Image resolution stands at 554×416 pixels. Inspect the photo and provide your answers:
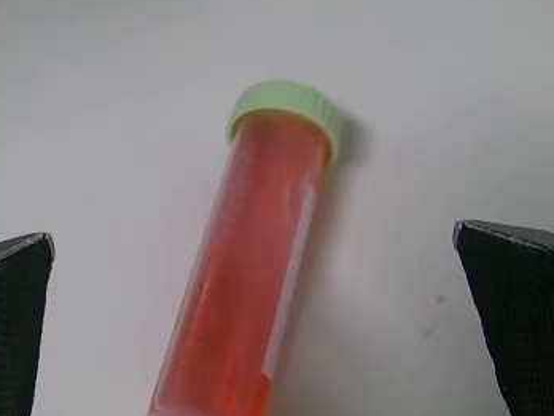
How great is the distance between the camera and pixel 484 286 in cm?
9.7

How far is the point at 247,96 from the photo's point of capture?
0.619 ft

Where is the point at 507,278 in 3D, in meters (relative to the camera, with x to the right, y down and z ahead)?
(0.032, 0.010, 0.090)

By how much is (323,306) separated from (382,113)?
71 mm

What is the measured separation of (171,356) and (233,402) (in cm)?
1.9

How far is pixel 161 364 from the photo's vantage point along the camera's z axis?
6.21 inches

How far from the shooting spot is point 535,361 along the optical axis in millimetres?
83

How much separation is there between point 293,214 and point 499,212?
0.059 m

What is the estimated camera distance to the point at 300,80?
8.60 inches

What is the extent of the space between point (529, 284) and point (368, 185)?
0.355 ft

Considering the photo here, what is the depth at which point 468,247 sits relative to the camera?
0.335ft

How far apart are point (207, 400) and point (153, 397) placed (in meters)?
0.015

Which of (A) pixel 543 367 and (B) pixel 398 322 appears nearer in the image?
(A) pixel 543 367

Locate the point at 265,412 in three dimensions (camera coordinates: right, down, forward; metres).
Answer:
(-0.003, 0.050, 0.152)

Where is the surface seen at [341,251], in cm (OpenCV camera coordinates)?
(1.8, 1.2, 17.8)

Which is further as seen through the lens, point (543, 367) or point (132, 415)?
point (132, 415)

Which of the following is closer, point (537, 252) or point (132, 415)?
point (537, 252)

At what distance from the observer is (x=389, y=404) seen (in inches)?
6.04

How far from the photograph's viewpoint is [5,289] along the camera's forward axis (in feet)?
0.252

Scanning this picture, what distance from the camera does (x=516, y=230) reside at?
0.094 metres
